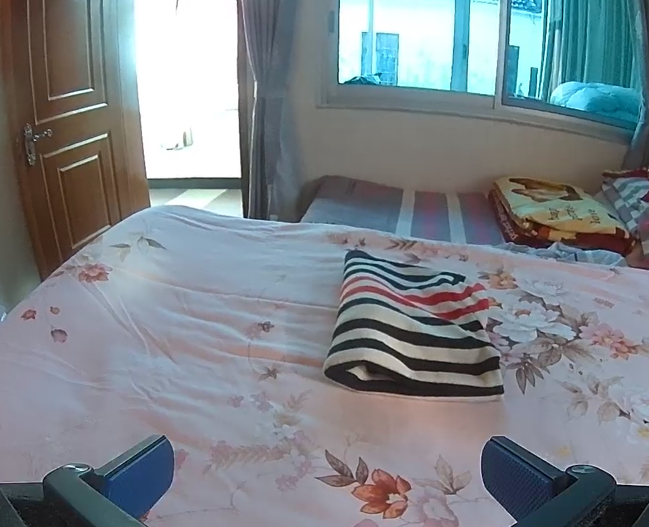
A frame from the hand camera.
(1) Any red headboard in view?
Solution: No.
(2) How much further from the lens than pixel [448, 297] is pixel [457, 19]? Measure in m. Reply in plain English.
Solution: The extra depth of pixel [457, 19] over pixel [448, 297] is 1.47 metres.
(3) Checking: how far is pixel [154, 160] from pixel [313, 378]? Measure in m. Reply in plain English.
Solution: The straight-line distance between pixel [154, 160] and pixel [313, 378] is 3.71 metres.
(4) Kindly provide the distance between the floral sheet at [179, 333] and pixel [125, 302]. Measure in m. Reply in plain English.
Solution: The actual distance between the floral sheet at [179, 333] and pixel [125, 302] is close to 0.12 metres.
